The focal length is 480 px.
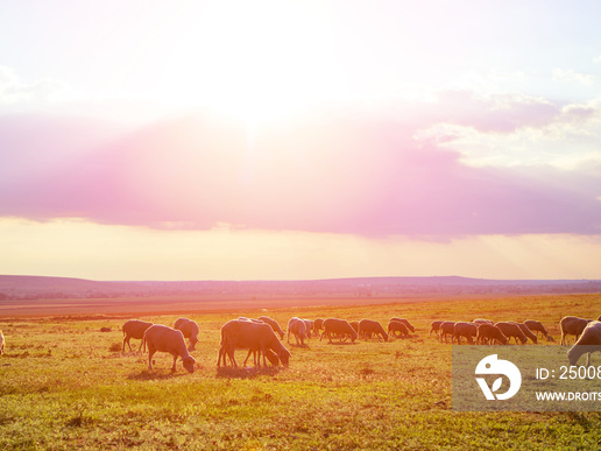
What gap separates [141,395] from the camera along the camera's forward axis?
16.7 meters

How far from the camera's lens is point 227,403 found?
15.6 m

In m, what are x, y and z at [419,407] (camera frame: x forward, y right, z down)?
(16.07, 3.83, 5.89)

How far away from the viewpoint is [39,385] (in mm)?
18265

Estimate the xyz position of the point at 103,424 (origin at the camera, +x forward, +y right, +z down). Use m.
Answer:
(13.08, -5.47, 5.51)

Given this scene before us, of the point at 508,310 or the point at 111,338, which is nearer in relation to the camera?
the point at 111,338

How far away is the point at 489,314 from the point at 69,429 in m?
60.9

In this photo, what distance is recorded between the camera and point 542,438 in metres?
13.4

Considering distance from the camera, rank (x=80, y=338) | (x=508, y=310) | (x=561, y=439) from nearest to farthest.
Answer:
(x=561, y=439) → (x=80, y=338) → (x=508, y=310)

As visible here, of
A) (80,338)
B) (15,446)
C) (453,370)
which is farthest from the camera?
(80,338)

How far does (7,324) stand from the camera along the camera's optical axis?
197 feet

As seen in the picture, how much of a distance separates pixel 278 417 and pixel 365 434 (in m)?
2.59

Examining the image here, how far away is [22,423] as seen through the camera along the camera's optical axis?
12951mm

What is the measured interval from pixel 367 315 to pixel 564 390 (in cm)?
5876

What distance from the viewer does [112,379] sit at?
66.8 feet

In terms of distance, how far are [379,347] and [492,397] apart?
18.3 metres

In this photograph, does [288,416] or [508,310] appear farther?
[508,310]

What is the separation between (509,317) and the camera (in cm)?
5789

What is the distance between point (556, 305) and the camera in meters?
69.7

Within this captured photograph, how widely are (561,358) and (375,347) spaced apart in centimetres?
1226

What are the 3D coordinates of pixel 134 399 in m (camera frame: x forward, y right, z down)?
(16.20, -5.69, 5.93)

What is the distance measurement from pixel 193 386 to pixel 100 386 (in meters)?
3.67
